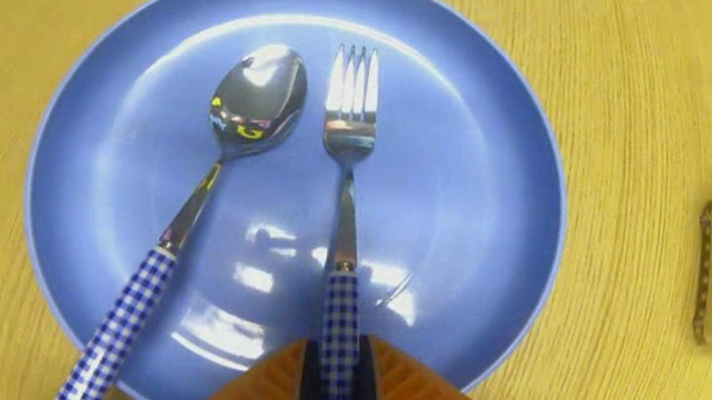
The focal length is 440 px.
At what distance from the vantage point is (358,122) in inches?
7.04

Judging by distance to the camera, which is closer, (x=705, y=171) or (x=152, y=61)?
(x=152, y=61)

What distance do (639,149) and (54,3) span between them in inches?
13.45

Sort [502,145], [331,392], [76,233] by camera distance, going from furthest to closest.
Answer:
[502,145], [76,233], [331,392]

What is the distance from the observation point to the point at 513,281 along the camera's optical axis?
0.165 meters

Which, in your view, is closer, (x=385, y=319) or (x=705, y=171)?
(x=385, y=319)

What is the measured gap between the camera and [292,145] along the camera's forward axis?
0.583 feet

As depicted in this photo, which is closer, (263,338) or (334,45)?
(263,338)

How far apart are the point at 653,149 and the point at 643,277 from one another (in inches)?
3.18

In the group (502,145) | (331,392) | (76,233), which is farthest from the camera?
(502,145)

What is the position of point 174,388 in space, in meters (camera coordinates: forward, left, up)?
(0.137, 0.064, -0.079)

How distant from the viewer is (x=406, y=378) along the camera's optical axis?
115mm

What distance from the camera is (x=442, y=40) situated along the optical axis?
0.184 m

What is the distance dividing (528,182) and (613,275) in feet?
0.245

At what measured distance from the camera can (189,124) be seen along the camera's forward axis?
0.173 metres

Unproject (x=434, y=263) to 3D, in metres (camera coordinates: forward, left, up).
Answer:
(0.174, -0.031, -0.029)

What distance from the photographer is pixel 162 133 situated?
0.561 feet

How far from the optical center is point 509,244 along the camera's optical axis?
0.172 m

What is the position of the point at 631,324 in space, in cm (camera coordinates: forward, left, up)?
(18.2, -13.6, -7.3)

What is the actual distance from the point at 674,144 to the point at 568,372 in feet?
0.520

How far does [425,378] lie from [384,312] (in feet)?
0.174

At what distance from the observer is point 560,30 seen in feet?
0.716

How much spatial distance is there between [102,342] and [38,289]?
0.065m
